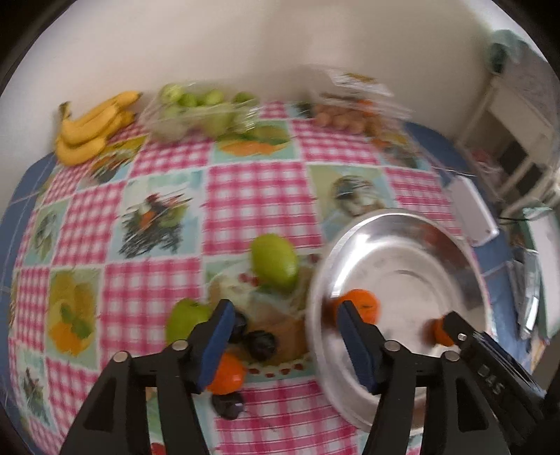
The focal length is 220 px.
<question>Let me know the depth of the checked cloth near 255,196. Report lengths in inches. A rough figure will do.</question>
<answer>9 inches</answer>
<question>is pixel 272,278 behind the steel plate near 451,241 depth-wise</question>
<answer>nope</answer>
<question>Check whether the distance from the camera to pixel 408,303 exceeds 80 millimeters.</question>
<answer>yep</answer>
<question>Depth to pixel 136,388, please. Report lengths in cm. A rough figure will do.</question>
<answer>5 centimeters</answer>
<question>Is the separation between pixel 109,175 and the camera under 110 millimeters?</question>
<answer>nope</answer>
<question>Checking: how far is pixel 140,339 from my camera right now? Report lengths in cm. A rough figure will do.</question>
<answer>16 centimeters</answer>
